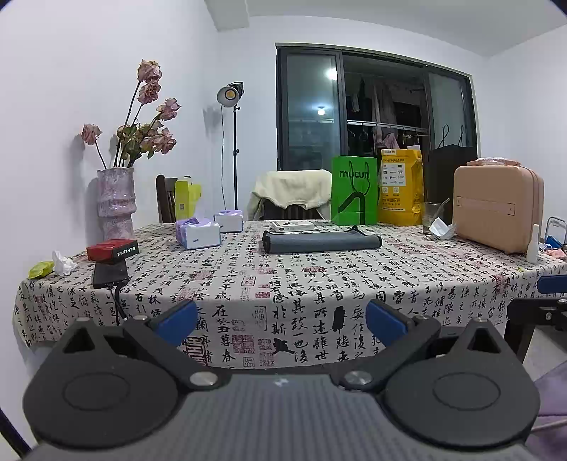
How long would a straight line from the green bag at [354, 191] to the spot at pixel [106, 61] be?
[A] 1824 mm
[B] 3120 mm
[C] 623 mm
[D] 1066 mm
D
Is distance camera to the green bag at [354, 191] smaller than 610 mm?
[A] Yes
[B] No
B
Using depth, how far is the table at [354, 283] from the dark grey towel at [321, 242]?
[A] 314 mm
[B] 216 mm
B
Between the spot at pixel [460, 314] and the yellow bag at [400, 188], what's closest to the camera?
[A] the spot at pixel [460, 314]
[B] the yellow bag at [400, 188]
A
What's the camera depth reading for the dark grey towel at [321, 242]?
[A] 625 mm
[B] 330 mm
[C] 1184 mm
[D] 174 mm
A
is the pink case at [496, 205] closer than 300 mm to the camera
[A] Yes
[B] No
B
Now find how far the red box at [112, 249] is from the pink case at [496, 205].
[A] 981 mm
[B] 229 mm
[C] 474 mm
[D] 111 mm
A
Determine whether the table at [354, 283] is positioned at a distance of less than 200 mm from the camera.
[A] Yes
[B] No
B
